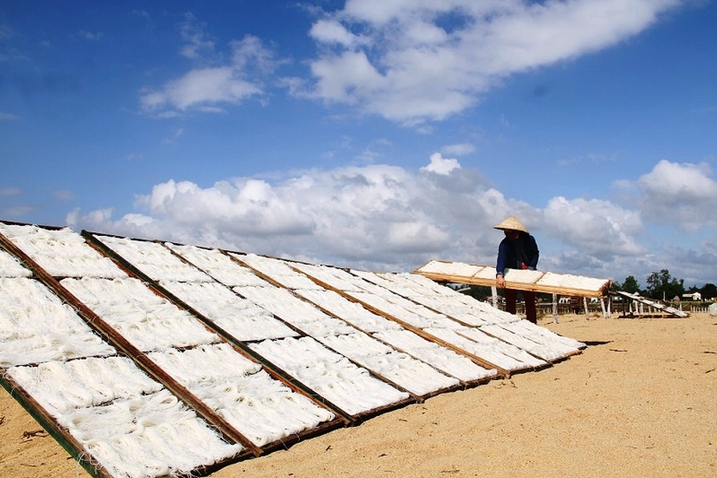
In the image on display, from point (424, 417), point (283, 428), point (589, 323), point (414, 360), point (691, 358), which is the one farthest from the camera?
point (589, 323)

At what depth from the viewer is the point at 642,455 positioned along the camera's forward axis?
8.90 ft

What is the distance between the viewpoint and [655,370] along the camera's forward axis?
5.67 meters

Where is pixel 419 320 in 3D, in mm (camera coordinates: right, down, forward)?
(656, 872, 6337)

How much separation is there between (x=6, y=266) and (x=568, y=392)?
13.4 ft

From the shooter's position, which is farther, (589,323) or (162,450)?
(589,323)

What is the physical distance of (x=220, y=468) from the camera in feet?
8.75

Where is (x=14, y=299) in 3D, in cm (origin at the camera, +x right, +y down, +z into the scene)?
(-201, 35, 348)

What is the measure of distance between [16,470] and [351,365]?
6.93 feet

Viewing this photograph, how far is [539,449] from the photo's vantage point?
9.40 ft

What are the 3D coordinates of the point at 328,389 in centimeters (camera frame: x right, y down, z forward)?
(-19, 96, 381)

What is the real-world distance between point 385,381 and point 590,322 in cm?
1176

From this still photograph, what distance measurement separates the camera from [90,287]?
4.00m

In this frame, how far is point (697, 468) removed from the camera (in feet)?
8.15

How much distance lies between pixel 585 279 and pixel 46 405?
753 cm

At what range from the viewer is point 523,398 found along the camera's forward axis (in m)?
4.38

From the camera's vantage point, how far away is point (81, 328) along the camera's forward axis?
3429mm

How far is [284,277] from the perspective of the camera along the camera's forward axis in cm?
613

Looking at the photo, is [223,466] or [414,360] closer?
[223,466]

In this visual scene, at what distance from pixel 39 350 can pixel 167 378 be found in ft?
2.16

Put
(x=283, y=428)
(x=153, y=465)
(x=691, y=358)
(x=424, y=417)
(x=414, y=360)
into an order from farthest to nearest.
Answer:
(x=691, y=358) > (x=414, y=360) > (x=424, y=417) > (x=283, y=428) > (x=153, y=465)

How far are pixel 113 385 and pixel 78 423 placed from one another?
1.30 feet
